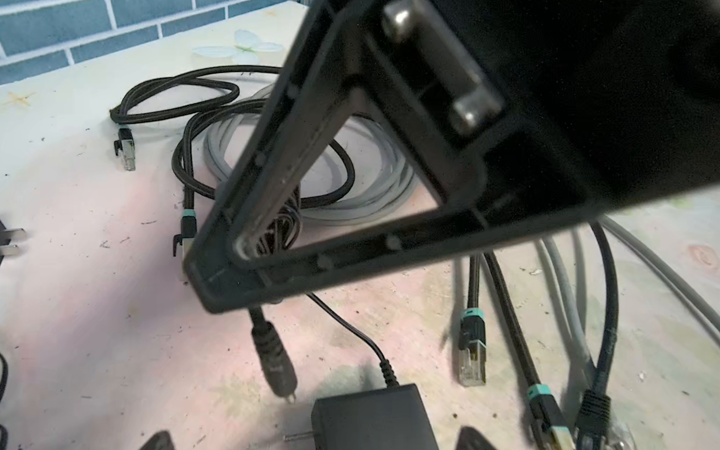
Between the point at (x=94, y=391) and the point at (x=321, y=127), the one that lies farther from the camera is the point at (x=94, y=391).
Measured point to point, the point at (x=352, y=317) and the black adapter at pixel (x=376, y=440) are 7.6 centimetres apart.
Checking the point at (x=396, y=28) against the black adapter at pixel (x=376, y=440), the farther from the camera turns out to be the black adapter at pixel (x=376, y=440).
The point at (x=352, y=317) and the point at (x=136, y=191) differ in depth, and the closer of them is the point at (x=352, y=317).
The camera depth at the point at (x=414, y=414) is 16.0 centimetres.
The distance between the lens and the point at (x=113, y=279) is 19.8 centimetres.
